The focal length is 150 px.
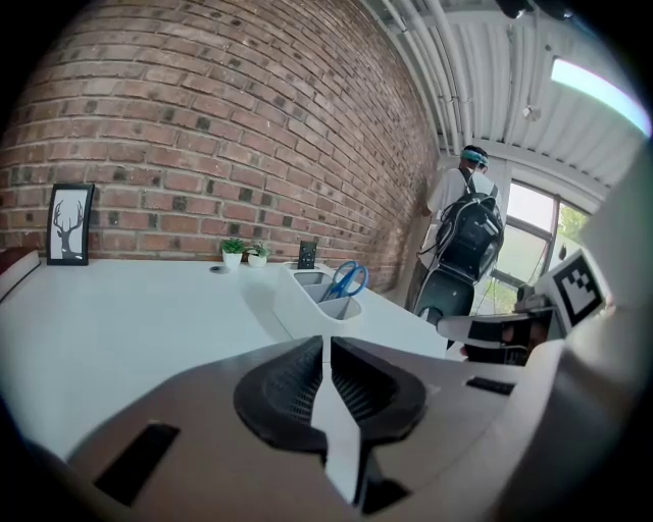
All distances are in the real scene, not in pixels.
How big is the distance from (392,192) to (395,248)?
64.7 cm

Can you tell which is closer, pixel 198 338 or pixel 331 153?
pixel 198 338

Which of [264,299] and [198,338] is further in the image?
[264,299]

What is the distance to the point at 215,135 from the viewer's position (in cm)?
31.4

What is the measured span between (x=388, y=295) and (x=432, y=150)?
2.054 m

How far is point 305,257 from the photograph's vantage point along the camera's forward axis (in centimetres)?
32.2

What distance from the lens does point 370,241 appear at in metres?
1.131

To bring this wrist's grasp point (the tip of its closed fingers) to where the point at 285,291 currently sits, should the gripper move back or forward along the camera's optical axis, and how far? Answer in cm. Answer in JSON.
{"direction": "forward", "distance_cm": 16.1}

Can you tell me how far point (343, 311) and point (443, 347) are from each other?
0.311 metres

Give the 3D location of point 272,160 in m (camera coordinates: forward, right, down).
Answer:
(0.466, -0.184, -0.351)

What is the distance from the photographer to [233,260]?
1.415 ft

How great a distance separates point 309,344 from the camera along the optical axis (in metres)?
0.092

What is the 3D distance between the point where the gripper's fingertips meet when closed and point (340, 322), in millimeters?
99

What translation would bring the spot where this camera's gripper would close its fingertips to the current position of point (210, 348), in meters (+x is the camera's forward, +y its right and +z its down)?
(0.068, -0.178, 0.075)

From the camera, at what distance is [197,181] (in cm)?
33.7

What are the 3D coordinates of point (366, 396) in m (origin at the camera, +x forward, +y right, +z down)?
(0.066, 0.022, 0.073)

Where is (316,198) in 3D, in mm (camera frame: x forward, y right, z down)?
(657, -40, -281)

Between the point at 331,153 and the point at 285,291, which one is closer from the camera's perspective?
the point at 285,291

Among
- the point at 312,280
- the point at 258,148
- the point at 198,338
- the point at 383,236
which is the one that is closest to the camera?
the point at 198,338

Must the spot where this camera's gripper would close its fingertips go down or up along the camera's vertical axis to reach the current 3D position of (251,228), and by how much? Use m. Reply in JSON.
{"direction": "up", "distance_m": 0.168}

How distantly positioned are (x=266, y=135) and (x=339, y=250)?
26.25 inches

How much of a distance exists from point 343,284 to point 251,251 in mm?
340

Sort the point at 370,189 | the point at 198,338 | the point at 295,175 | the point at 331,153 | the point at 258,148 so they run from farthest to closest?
the point at 370,189
the point at 331,153
the point at 295,175
the point at 258,148
the point at 198,338

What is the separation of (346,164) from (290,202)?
371 millimetres

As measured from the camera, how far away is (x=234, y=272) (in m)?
0.414

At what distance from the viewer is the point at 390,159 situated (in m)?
0.947

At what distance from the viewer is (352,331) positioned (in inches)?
8.76
